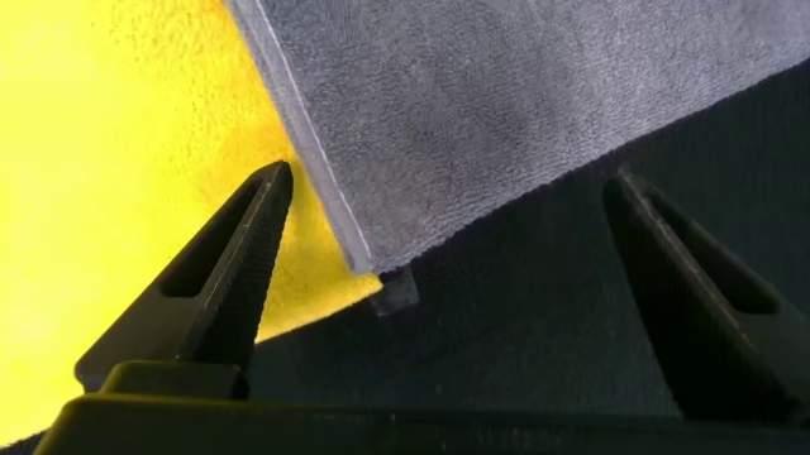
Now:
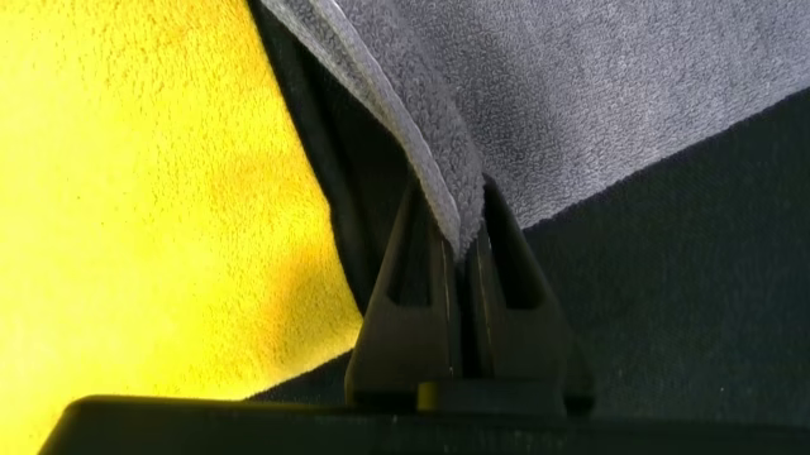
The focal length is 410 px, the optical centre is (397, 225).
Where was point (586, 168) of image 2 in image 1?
[580, 136]
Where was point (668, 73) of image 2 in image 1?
[660, 51]
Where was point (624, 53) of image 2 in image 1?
[619, 30]
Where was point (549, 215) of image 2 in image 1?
[548, 181]
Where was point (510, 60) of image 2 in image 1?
[514, 34]
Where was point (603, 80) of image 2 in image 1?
[600, 54]
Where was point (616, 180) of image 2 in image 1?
[610, 149]
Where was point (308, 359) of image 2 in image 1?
[327, 301]
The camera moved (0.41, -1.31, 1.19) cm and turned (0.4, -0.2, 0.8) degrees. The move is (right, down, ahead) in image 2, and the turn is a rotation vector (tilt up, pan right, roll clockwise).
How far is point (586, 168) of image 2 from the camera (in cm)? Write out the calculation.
Same point in image 1: (580, 136)
Lens distortion: small
Corrected for the turn = (580, 136) rotated by (-0.4, 0.2, -0.8) degrees = (580, 136)
Shift in y = 136 - 168 = -32 px
Pixels from centre = 136 - 225 = -89 px
Depth = (focal length × move down - pixels from centre × move ahead) / shift = (410 × (-1.31) - (-89) × 1.19) / (-32) = (-537.1 - (-105.91)) / (-32) = -431.19 / (-32) = 13.5 cm
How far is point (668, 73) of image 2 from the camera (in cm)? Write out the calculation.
Same point in image 1: (660, 51)
Lens distortion: small
Corrected for the turn = (660, 51) rotated by (-0.4, 0.2, -0.8) degrees = (659, 50)
Shift in y = 50 - 73 = -23 px
Pixels from centre = 50 - 225 = -175 px
Depth = (focal length × move down - pixels from centre × move ahead) / shift = (410 × (-1.31) - (-175) × 1.19) / (-23) = (-537.1 - (-208.25)) / (-23) = -328.85 / (-23) = 14.3 cm
